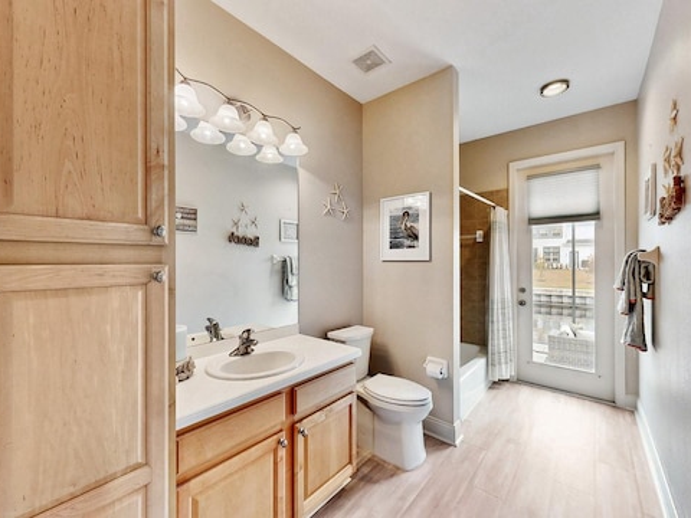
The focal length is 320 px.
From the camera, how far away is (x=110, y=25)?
749 mm

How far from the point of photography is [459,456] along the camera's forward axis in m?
2.14

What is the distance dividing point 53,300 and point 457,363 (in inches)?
89.3

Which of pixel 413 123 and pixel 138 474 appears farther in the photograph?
pixel 413 123

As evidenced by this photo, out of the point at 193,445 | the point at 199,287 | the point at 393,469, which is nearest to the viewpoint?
the point at 193,445

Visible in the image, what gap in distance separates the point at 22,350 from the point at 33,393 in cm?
10

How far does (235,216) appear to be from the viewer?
1755 mm

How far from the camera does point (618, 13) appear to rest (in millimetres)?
1860

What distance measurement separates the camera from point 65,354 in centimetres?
67

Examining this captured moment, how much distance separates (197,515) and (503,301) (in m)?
2.94

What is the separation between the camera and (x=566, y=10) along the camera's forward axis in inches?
71.6

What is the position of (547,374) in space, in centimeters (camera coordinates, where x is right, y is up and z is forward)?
(196, -114, 327)

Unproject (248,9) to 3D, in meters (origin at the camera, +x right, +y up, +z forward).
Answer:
(-0.55, 1.37, 1.71)

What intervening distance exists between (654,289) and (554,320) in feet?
4.54

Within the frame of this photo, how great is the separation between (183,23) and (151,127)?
112 cm

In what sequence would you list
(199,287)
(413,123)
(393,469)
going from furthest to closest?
(413,123) > (393,469) > (199,287)

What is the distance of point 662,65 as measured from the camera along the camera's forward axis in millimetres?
1843

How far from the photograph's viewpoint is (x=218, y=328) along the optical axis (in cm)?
165

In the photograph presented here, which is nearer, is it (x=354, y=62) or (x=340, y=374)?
(x=340, y=374)

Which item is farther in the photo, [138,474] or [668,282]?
[668,282]

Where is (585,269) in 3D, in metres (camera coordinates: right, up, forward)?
(2.20, -0.10, 3.11)

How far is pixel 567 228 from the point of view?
3.18m

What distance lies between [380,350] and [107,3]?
2.46 meters
